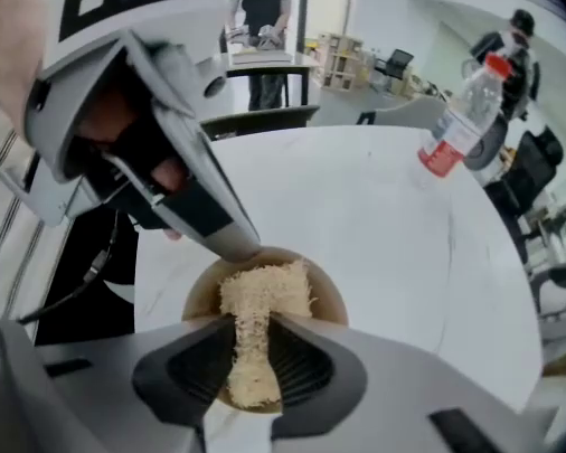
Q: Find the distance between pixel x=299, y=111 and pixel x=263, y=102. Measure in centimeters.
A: 134.2 cm
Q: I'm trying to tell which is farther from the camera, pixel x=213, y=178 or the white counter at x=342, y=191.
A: the white counter at x=342, y=191
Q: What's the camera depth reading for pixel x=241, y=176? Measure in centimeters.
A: 23.1 cm
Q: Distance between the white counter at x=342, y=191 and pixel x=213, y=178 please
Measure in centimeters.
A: 20.1 cm
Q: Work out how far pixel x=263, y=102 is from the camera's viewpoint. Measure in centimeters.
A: 153.9 cm
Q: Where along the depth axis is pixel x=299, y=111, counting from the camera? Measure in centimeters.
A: 55.5 cm
